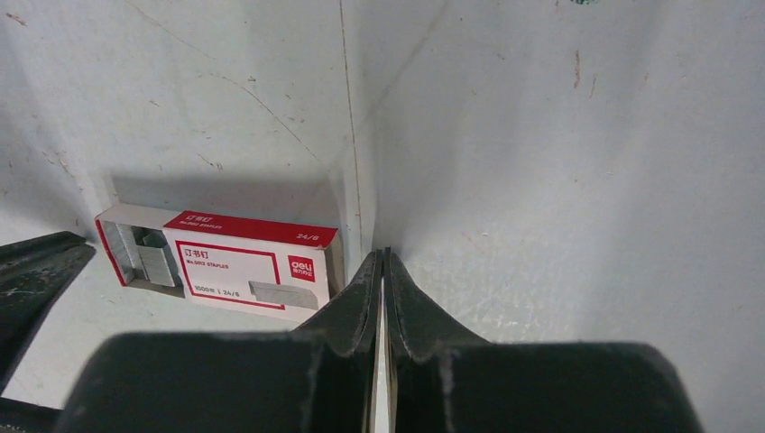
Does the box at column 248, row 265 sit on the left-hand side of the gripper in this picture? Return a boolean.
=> True
